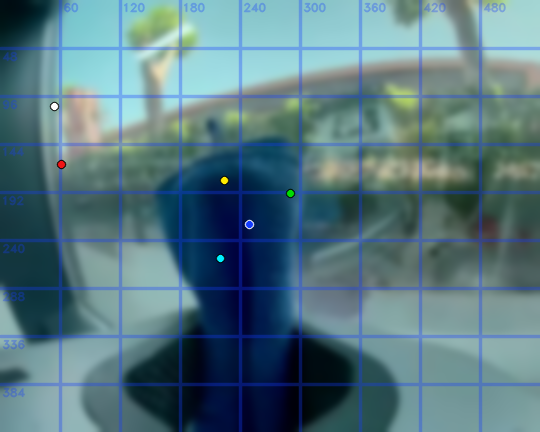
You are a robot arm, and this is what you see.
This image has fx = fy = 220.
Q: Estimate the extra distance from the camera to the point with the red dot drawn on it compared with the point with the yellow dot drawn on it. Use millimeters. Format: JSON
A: {"answer_mm": 214}
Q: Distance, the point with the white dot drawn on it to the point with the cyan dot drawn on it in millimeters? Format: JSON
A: {"answer_mm": 443}
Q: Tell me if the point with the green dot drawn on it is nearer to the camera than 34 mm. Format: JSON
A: {"answer": false}
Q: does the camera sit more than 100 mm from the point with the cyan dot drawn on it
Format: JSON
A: {"answer": false}
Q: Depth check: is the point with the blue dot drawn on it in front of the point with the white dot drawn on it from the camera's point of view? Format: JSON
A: {"answer": true}
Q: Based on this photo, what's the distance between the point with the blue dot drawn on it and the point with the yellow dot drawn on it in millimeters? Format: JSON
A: {"answer_mm": 15}
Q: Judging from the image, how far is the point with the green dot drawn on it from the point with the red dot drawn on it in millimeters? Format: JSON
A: {"answer_mm": 418}
